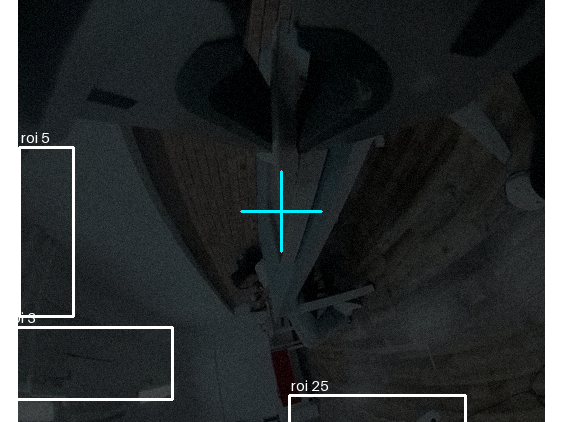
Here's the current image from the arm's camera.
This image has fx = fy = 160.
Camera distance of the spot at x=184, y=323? roughly 3.04 meters
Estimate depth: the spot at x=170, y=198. roughly 1.09 meters
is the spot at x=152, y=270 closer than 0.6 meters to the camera nope
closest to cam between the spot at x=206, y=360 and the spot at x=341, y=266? the spot at x=341, y=266
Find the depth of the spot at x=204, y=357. roughly 2.87 meters
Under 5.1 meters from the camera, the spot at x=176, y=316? yep
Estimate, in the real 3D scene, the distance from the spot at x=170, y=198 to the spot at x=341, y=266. roughly 1.59 meters
